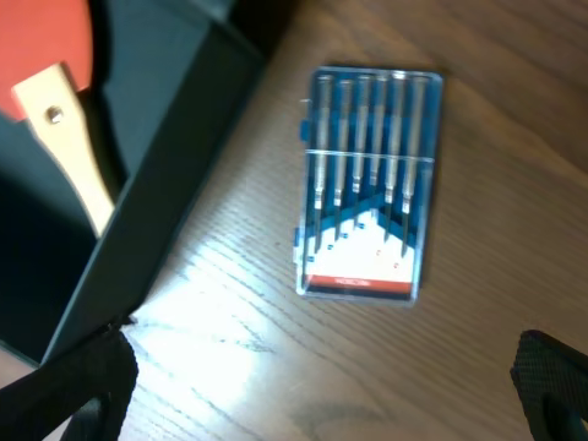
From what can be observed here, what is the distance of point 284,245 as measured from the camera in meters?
0.250

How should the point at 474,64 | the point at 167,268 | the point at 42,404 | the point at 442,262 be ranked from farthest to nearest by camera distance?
1. the point at 167,268
2. the point at 442,262
3. the point at 474,64
4. the point at 42,404

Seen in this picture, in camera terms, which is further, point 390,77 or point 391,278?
point 391,278

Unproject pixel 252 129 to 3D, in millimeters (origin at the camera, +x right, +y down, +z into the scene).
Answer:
(-24, -54, 239)

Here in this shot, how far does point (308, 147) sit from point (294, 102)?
0.027 meters

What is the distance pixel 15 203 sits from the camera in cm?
27.0

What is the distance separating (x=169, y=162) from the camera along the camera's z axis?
18.8cm

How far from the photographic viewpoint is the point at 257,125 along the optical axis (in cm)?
23.8

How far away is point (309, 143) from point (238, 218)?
6.4cm

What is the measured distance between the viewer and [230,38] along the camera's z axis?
173 millimetres

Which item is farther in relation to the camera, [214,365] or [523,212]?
[214,365]

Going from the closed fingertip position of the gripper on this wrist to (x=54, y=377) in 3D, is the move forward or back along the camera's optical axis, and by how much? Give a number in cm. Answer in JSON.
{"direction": "back", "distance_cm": 2.4}

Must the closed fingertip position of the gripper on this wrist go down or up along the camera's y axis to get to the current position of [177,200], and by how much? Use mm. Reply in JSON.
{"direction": "up", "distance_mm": 46}

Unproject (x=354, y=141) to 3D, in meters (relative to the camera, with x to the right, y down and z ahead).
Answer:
(0.036, -0.046, 0.230)

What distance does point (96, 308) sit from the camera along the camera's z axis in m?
0.208

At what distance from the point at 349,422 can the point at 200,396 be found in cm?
10.5

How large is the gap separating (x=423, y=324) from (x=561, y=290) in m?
0.085

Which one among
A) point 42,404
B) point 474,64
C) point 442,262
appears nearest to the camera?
point 42,404

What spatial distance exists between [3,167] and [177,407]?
0.197 metres

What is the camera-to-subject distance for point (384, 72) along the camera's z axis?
0.221m

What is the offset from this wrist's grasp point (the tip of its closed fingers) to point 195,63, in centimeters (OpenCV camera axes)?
(-4.5, -9.7, 6.4)

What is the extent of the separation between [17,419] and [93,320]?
6.54 inches

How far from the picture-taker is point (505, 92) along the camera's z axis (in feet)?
0.697

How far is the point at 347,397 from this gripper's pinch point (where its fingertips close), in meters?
0.191

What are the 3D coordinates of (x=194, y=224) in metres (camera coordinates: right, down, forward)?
(-0.063, 0.003, 0.257)

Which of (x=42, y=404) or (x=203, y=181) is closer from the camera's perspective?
(x=42, y=404)

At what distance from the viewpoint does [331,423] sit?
0.269m
